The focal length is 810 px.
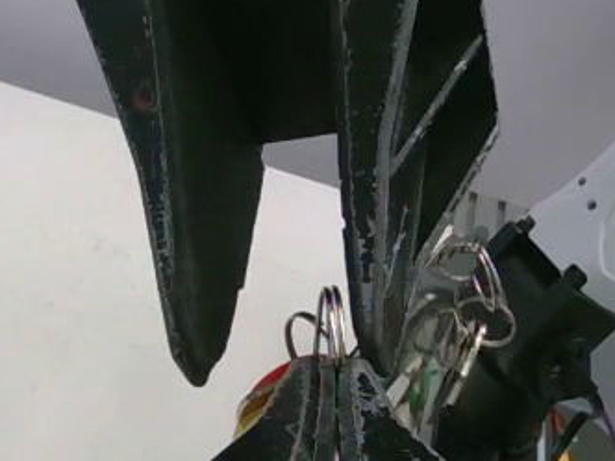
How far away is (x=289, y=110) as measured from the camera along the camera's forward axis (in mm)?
185

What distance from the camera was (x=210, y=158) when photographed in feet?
0.550

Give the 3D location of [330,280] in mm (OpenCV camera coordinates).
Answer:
(19, 39, 621)

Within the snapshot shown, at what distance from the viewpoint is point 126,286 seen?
572 mm

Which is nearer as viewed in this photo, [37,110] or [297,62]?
[297,62]

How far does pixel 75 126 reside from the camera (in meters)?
0.721

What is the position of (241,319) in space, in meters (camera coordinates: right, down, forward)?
(-0.045, 0.063, 0.566)

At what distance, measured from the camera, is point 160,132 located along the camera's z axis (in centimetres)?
15.5

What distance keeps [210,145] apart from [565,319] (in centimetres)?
31.9

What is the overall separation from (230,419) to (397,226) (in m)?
0.364

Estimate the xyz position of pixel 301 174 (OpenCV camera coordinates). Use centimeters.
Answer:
(-0.5, -5.1, 75.2)

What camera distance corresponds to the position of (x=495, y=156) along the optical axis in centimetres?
76.0

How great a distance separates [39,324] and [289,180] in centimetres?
27.4

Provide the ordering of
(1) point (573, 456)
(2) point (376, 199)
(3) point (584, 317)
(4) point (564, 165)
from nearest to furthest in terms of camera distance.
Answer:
(2) point (376, 199) < (3) point (584, 317) < (1) point (573, 456) < (4) point (564, 165)

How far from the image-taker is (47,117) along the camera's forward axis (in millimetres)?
728

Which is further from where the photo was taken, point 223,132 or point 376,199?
point 223,132

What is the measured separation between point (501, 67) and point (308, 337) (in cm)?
31.8

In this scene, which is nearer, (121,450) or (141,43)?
(141,43)

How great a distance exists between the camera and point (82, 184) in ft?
2.151

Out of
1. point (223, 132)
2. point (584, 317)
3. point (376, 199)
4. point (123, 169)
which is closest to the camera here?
point (376, 199)

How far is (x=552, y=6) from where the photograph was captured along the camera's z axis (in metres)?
0.681

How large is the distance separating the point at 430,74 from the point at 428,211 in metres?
0.030

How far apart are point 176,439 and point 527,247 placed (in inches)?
9.22
